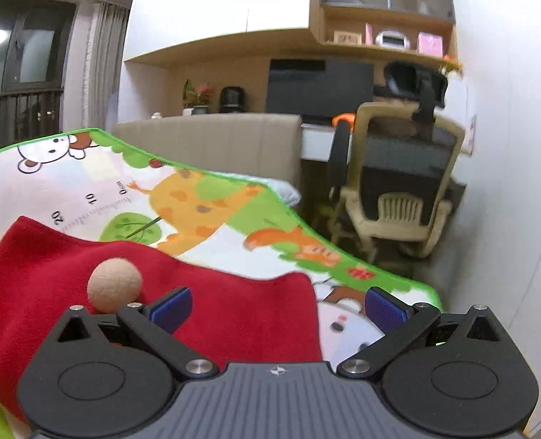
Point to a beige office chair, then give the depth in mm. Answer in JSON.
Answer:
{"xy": [399, 185], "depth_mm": 942}

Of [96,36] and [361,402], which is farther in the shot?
[96,36]

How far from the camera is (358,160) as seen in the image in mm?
911

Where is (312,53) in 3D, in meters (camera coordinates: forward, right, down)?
(1.549, 0.279, -1.143)

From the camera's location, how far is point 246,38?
136.7 centimetres

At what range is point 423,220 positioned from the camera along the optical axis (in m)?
0.94

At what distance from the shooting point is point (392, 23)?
131.2 cm

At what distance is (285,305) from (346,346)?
12.3 cm

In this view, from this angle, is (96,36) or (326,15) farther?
(96,36)

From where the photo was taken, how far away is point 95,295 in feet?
0.54

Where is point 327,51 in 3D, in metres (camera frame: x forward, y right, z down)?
(1.472, 0.370, -1.121)

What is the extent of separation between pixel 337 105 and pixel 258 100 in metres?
0.60

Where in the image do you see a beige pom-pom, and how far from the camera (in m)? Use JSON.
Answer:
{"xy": [114, 290], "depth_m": 0.170}

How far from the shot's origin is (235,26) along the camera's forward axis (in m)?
1.27

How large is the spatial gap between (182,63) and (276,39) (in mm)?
943

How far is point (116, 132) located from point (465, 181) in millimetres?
2271

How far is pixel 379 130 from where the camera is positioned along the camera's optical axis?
2.770 feet

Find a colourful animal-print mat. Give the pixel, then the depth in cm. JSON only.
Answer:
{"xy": [189, 206], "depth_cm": 67.0}

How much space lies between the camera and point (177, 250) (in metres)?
0.51

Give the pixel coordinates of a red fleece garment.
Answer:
(239, 313)

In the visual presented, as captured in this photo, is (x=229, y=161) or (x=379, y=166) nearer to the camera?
(x=379, y=166)
